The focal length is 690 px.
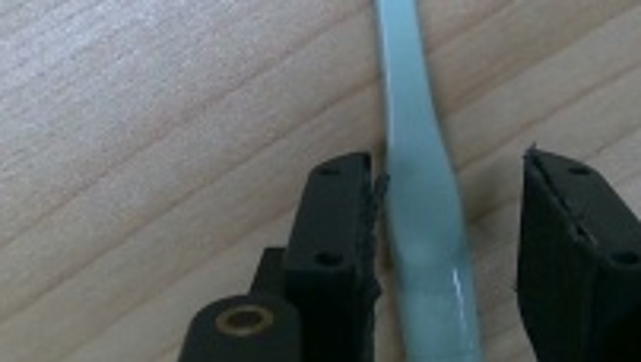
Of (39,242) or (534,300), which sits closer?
(534,300)

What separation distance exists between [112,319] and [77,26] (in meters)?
0.049

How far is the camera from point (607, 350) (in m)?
0.071

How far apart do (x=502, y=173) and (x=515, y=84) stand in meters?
0.015

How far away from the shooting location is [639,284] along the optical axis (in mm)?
69

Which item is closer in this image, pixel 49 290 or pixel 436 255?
pixel 436 255

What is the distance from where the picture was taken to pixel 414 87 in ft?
0.355

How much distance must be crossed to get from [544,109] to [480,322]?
0.037m

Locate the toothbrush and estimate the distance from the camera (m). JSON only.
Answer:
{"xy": [423, 220], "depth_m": 0.095}

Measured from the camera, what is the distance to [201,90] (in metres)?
0.112

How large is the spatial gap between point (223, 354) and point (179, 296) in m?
0.058

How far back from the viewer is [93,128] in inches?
4.50

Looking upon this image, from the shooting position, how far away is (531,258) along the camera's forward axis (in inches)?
3.48

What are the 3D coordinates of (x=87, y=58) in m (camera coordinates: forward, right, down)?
(0.112, -0.037, -0.019)

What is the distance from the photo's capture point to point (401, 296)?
0.098 m

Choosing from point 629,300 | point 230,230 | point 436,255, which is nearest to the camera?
point 629,300

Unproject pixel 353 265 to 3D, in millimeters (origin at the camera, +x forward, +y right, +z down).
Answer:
(72, 4, 9)

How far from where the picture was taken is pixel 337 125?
4.43 inches
